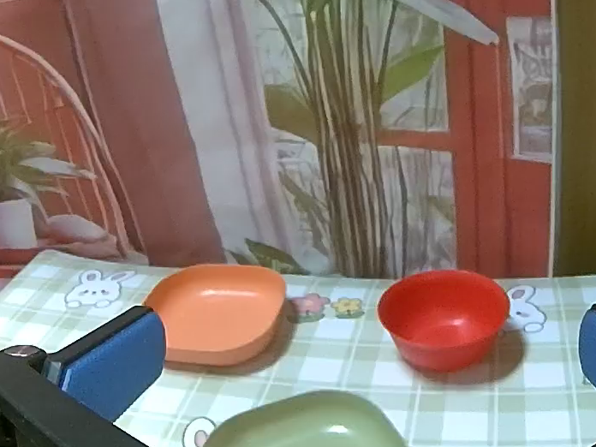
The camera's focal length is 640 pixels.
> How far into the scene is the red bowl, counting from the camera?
598 mm
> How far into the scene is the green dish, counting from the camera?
476 mm
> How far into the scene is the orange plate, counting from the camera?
648 mm
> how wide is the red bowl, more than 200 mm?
no
